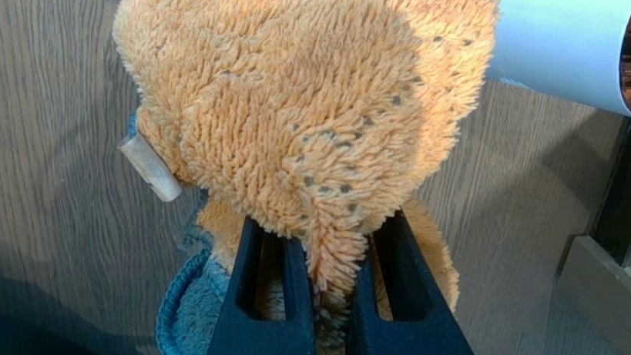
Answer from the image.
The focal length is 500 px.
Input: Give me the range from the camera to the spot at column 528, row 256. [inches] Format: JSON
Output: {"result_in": 17.2}
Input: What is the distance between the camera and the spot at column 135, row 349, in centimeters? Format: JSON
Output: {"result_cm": 48.9}
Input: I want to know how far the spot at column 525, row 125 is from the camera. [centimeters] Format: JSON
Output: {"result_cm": 39.2}
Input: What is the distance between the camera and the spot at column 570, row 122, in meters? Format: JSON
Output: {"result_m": 0.391}
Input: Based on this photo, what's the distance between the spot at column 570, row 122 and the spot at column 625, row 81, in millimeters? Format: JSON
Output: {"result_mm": 211}
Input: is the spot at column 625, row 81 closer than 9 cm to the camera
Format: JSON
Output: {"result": false}
